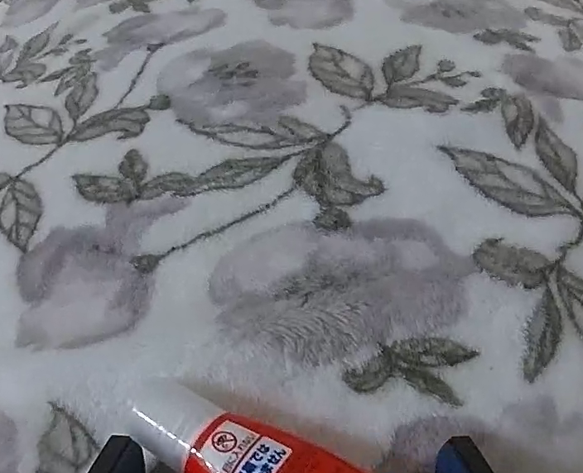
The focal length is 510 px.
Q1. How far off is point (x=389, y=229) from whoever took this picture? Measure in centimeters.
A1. 15.9 cm

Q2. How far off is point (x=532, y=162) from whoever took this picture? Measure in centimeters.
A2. 17.7 cm

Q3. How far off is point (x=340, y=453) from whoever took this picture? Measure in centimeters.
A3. 11.6 cm

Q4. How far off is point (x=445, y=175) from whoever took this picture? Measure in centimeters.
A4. 17.3 cm

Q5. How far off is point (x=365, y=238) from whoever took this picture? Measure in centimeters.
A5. 15.8 cm

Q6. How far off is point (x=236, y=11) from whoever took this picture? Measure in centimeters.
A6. 26.4 cm

